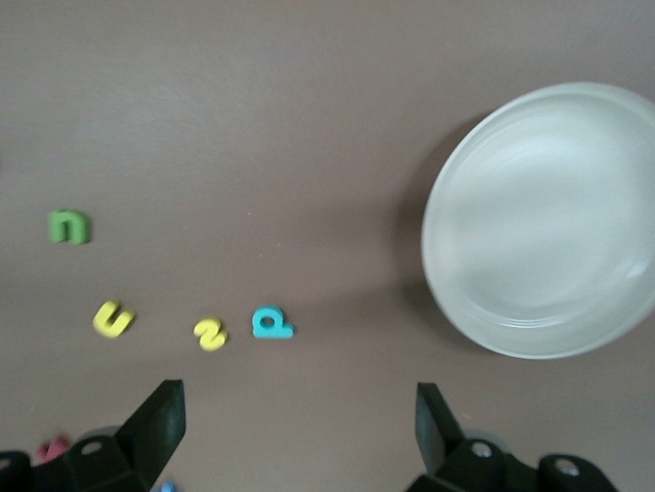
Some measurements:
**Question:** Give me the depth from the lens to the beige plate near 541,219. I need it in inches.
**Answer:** 11.9

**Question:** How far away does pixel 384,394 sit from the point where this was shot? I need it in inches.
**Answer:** 13.3

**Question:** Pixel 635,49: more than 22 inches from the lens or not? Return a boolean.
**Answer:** false

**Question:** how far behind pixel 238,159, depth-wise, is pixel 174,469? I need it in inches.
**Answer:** 2.3

